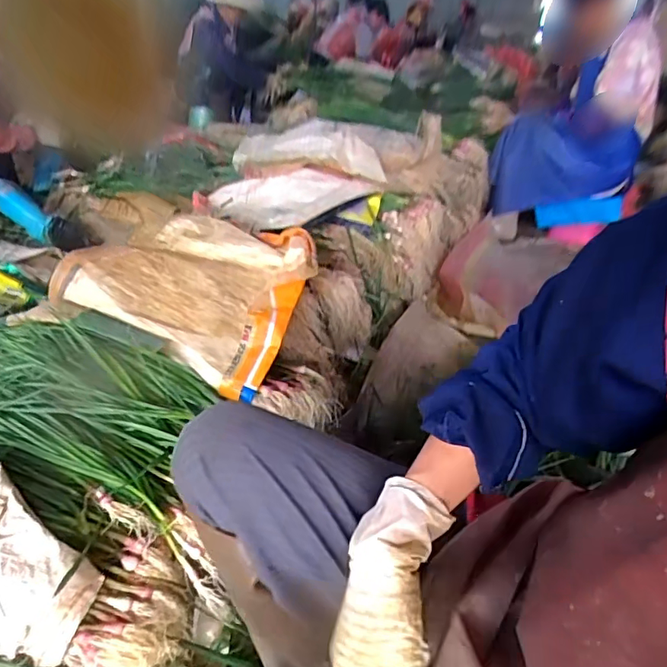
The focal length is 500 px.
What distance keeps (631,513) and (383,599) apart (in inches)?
6.81

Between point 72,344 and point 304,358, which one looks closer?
point 72,344

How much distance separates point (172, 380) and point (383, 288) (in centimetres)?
66.5

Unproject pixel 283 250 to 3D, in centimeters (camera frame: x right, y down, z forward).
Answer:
(-9.5, -15.7, 94.8)

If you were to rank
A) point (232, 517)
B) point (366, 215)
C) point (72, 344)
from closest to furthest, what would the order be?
point (232, 517), point (72, 344), point (366, 215)

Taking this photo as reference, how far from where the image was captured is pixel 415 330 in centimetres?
131.1

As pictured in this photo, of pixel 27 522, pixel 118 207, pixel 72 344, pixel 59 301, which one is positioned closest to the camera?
pixel 27 522

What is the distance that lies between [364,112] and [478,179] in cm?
48.8

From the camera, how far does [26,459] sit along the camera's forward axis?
0.68 meters

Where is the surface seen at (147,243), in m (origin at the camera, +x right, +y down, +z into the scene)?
(-0.375, -0.182, 1.003)

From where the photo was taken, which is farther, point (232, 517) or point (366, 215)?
point (366, 215)

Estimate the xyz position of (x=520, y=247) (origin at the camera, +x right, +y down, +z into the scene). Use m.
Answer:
(0.797, -0.368, 2.122)

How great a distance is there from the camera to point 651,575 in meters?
0.21

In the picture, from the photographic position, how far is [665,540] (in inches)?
8.42

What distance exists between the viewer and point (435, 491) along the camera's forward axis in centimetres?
38.1

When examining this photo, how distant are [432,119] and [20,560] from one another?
4.452 ft

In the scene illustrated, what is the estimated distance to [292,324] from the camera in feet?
2.94

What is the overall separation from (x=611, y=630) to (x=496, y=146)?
7.261 ft

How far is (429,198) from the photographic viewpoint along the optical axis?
4.404 ft

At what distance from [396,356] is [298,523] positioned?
33.54 inches

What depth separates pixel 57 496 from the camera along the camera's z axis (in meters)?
0.65

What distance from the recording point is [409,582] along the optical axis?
347 millimetres
